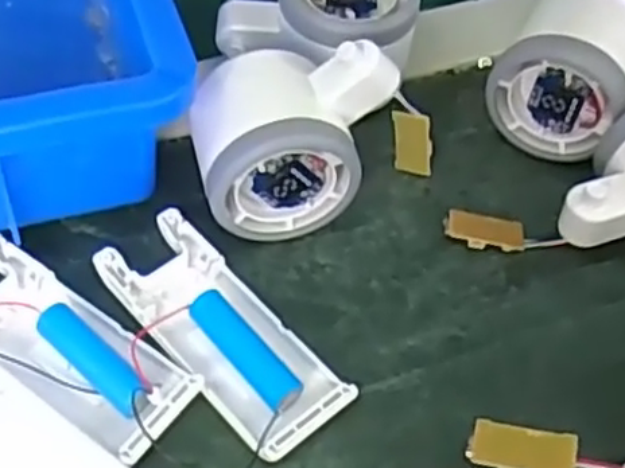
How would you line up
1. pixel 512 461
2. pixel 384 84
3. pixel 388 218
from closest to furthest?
pixel 512 461, pixel 384 84, pixel 388 218

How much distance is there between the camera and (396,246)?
1.163ft

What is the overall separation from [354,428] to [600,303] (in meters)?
0.112

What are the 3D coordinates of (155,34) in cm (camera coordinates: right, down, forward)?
(-5.6, -7.2, 31.0)

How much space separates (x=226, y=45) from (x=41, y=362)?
157 millimetres

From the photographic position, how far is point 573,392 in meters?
0.317

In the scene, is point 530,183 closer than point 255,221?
No

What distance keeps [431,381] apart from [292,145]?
9.9cm

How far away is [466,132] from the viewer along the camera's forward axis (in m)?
0.396

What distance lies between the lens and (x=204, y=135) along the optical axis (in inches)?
13.13

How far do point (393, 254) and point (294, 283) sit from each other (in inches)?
1.69

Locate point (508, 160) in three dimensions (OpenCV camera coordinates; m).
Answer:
(0.086, -0.032, 0.385)

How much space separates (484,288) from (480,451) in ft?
0.277

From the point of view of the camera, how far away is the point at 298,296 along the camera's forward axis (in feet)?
1.102

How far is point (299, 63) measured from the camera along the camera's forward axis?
33.5 centimetres

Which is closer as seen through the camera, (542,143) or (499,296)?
(499,296)

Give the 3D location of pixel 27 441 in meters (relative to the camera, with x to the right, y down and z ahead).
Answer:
(-0.092, 0.067, 0.279)

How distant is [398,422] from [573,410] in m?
0.062

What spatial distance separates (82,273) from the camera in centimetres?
33.3

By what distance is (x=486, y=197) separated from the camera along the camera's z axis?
37.4 centimetres

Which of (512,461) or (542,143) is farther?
(542,143)

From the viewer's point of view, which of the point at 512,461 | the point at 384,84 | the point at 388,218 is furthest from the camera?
the point at 388,218

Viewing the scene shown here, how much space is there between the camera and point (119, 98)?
0.293 metres
